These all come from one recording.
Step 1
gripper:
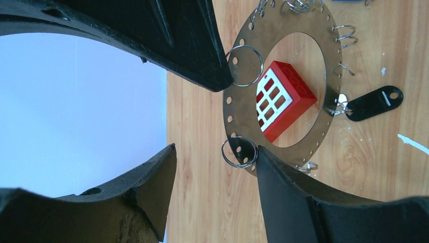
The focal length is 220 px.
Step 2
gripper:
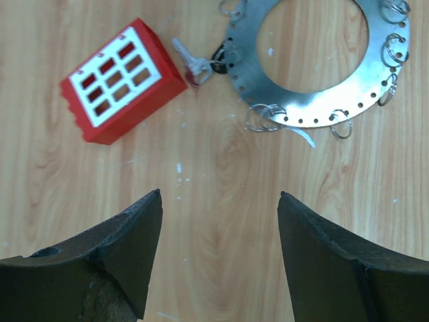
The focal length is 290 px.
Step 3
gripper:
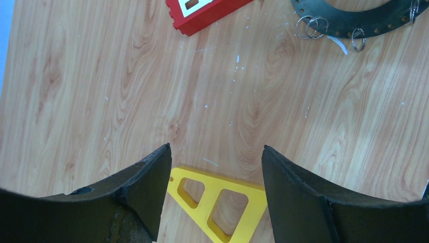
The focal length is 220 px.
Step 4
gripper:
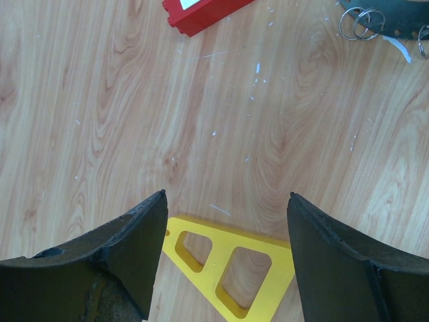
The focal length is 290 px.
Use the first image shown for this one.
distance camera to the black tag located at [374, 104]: 19.9 cm
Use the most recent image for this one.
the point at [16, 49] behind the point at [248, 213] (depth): 12.4 cm
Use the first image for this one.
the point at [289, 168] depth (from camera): 10.4 cm
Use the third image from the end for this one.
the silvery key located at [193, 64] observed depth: 25.8 cm
